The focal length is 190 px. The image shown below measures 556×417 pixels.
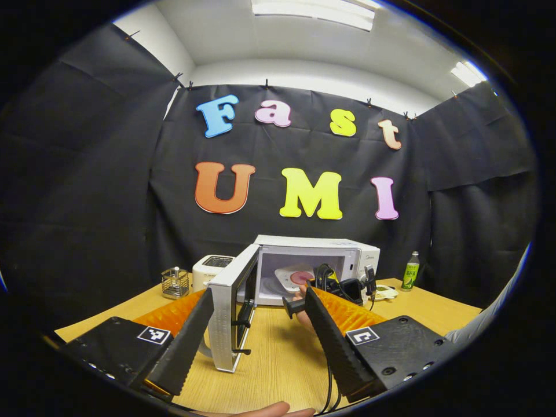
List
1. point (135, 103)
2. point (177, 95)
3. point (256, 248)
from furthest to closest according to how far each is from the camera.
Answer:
point (177, 95)
point (135, 103)
point (256, 248)

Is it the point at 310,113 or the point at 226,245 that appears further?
the point at 310,113

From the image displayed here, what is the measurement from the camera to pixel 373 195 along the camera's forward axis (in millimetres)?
977

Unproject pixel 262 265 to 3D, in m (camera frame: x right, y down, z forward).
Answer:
(-0.047, 0.198, 0.540)

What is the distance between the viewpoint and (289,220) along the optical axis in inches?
37.12

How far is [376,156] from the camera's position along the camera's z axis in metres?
1.006

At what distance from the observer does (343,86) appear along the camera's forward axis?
1.129m

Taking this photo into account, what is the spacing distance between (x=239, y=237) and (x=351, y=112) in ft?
3.887

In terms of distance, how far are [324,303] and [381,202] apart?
1036 mm

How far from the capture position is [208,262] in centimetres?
54.6

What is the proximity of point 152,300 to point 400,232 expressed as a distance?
1.284m

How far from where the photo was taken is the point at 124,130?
573 millimetres

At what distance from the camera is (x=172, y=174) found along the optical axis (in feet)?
2.763

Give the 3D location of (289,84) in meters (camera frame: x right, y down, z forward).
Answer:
(0.102, -1.019, 1.063)

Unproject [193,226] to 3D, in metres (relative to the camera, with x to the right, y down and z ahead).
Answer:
(-0.422, 0.100, 0.857)

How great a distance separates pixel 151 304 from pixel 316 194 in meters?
0.931

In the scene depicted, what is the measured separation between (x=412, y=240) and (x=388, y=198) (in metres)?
0.347

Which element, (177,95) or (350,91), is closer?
(177,95)

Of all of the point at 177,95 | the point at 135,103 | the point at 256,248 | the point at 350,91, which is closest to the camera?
the point at 256,248

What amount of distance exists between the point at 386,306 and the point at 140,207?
1172 millimetres

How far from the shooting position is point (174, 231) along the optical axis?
83.2 centimetres

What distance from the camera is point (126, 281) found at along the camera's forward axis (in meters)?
0.608

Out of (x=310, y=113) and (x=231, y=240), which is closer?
(x=231, y=240)
